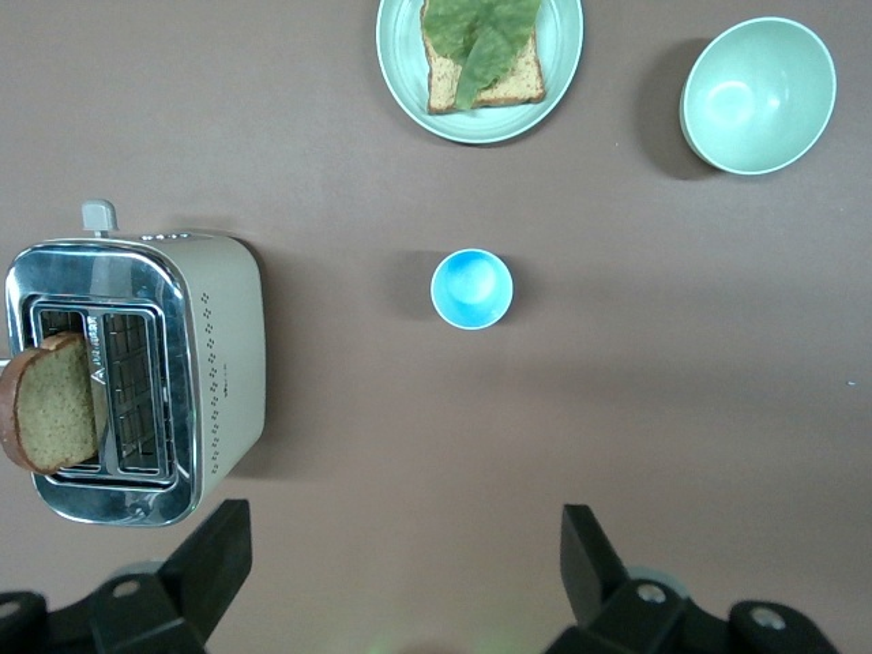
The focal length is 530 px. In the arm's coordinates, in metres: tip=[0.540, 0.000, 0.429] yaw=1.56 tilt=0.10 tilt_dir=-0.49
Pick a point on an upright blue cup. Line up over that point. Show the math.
Upright blue cup: pixel (470, 289)
Going straight down, the gripper lands at: (448, 320)
Offset right in the image ~ 0.025 m
Offset up in the image ~ 0.035 m
Image right, in the arm's axes = (cos(yaw), sin(yaw)) = (cos(1.56), sin(1.56)) = (0.011, 1.000)
Image up, in the arm's axes = (-sin(yaw), cos(yaw)) = (-1.000, 0.011)
Move = offset right * image right + offset up * image up = 0.025 * (0.011, 1.000) + 0.035 * (-1.000, 0.011) = (-0.035, 0.025) m
New position = tip + move = (0.540, 0.000) + (-0.035, 0.025) = (0.505, 0.025) m
Length of the move = sqrt((-0.035)**2 + 0.025**2) = 0.043 m
Lined up before moving (within 0.02 m)? 0.043 >= 0.02, so no
